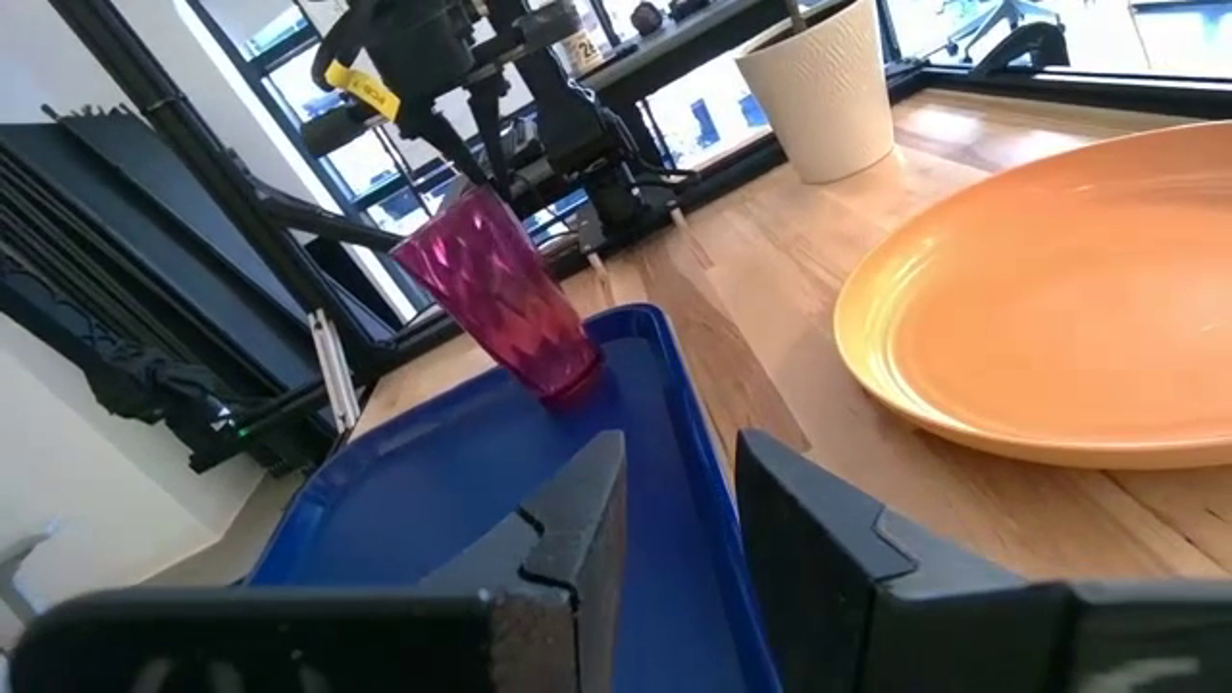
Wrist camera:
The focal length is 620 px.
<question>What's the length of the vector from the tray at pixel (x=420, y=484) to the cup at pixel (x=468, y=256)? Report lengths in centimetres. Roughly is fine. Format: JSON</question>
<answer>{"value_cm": 20}</answer>
